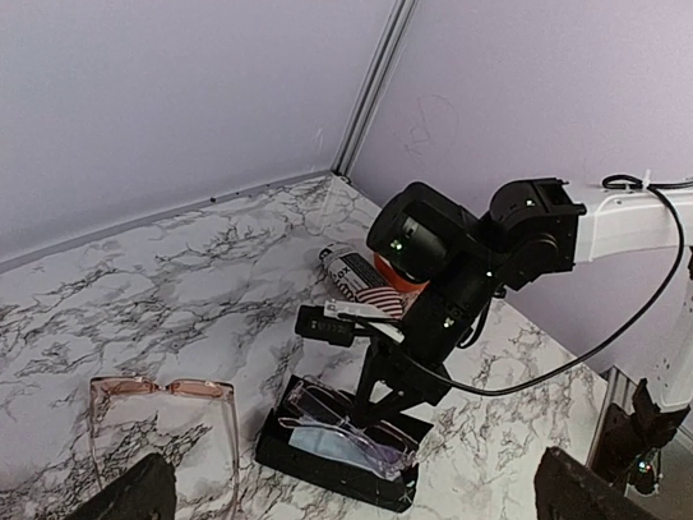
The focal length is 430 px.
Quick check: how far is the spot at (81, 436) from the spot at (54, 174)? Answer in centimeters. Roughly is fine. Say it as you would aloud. Thirty-three centimetres
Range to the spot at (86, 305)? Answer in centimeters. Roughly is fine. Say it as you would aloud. Forty-five centimetres
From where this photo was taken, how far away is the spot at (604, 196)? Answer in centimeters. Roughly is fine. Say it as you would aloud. Thirty-one centimetres
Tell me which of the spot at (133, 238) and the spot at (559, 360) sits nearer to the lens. The spot at (133, 238)
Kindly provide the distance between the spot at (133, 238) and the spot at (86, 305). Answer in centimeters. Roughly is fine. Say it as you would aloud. Fourteen centimetres
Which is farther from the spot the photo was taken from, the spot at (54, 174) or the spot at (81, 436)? The spot at (54, 174)
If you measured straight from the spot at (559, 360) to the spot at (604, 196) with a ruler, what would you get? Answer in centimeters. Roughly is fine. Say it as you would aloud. Forty-six centimetres
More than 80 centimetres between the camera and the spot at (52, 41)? No
